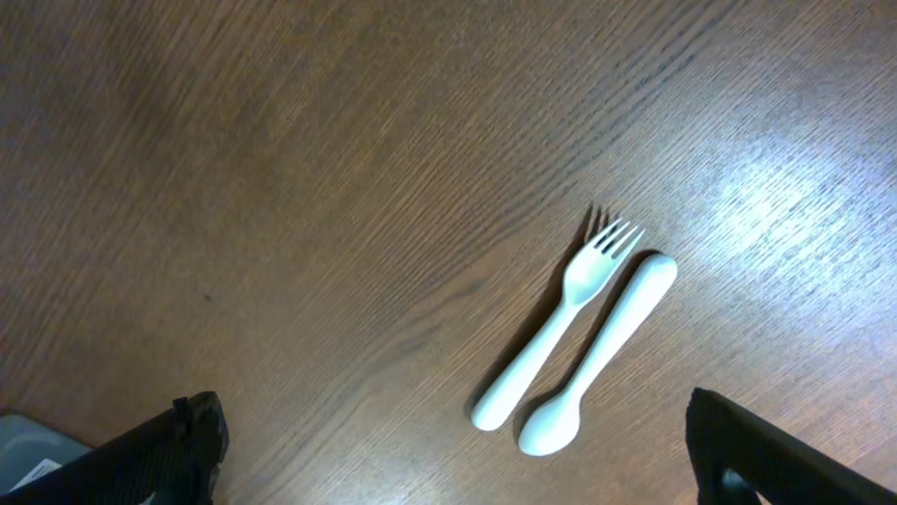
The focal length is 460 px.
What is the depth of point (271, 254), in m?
0.258
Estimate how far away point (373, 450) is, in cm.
30.9
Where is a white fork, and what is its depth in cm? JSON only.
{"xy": [590, 271], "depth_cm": 25.5}
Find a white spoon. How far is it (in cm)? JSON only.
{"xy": [552, 422], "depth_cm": 29.1}
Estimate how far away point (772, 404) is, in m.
0.295
